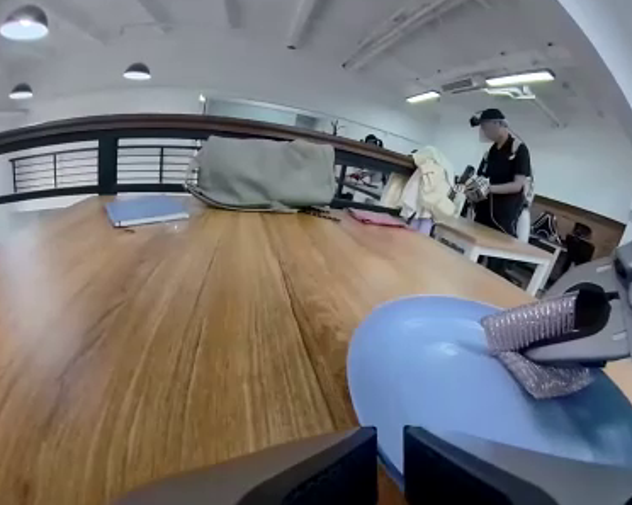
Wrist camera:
How far is the spot at <432, 342> from me, looking through this camera, in centimetres?
approximately 19.7 cm
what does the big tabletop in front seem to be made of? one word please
wood
From where this photo was taken, how far away is the spot at <559, 84>, in centimetres?
approximately 246.1 cm
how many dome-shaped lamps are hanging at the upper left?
three lamps
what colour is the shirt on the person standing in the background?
the person's shirt is black.
